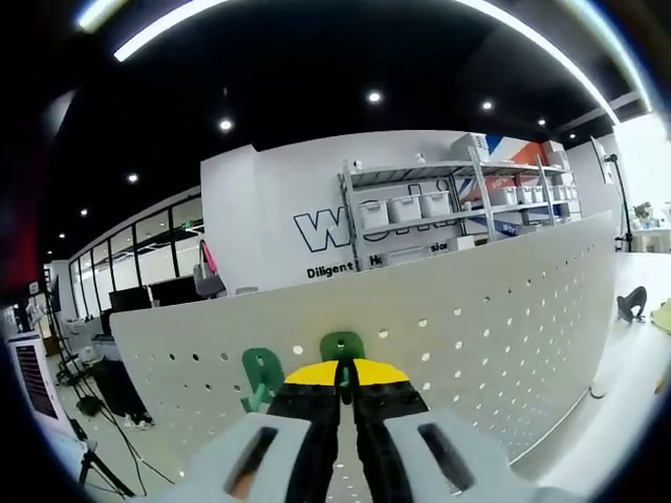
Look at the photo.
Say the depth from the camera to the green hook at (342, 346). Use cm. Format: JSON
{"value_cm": 12.1}
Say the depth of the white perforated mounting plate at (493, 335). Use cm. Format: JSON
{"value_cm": 13.0}
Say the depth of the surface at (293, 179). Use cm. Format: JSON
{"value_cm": 250.0}
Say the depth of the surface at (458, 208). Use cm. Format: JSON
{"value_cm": 256.0}
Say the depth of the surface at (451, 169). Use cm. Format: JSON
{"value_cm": 222.4}
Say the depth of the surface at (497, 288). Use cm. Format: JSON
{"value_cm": 12.9}
